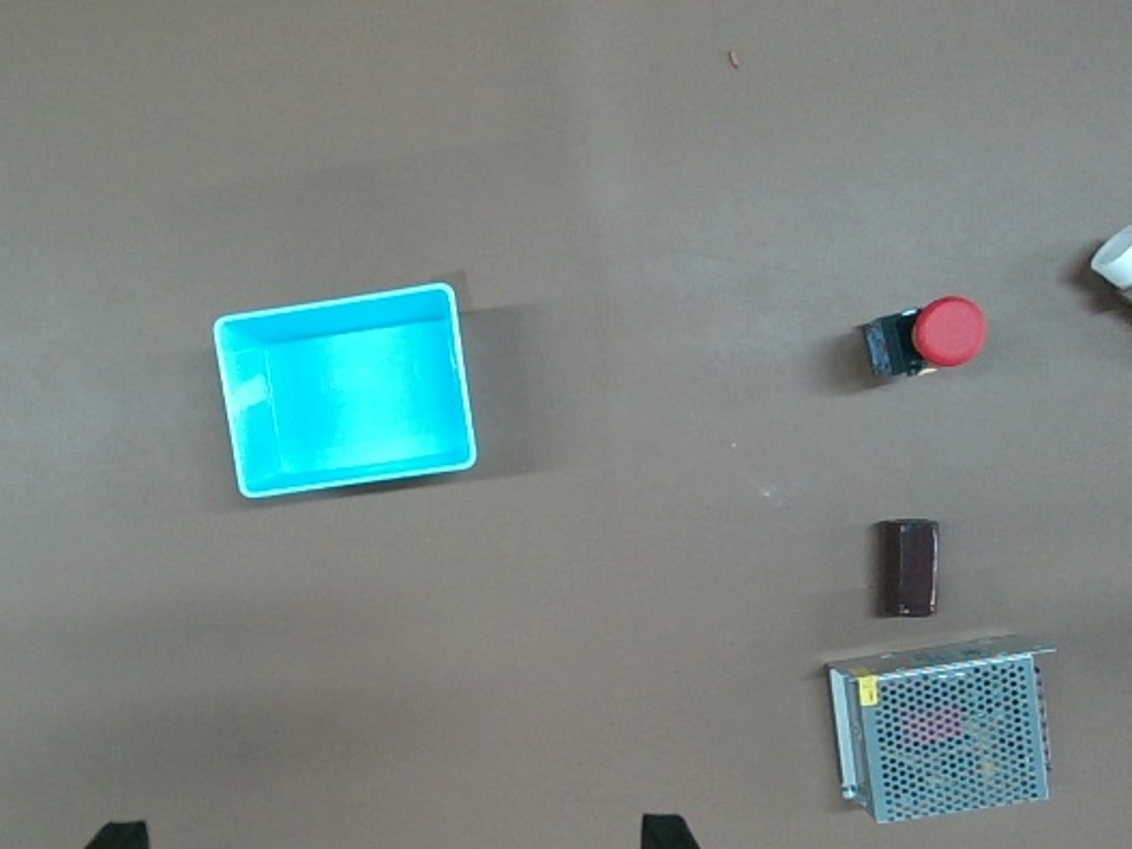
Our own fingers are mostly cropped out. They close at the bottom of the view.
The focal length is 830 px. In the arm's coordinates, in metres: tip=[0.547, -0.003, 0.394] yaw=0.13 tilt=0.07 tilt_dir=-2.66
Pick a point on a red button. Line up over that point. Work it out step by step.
Red button: at (948, 331)
Spot straight below the gripper: (479, 547)
Offset right in the image: about 0.267 m
Offset up in the image: about 0.129 m
Image right, in the arm's axes = (cos(yaw), sin(yaw)) = (cos(0.13), sin(0.13)) = (0.992, 0.130)
Image up, in the arm's axes = (-sin(yaw), cos(yaw)) = (-0.130, 0.992)
Move = offset right * image right + offset up * image up = 0.267 * (0.992, 0.130) + 0.129 * (-0.130, 0.992) = (0.248, 0.163) m
Target = tip + move = (0.547, -0.003) + (0.248, 0.163) = (0.795, 0.160) m
Distance to move = sqrt(0.248^2 + 0.163^2) = 0.297 m
Lined up already (within 0.02 m)? 0.297 >= 0.02, so no
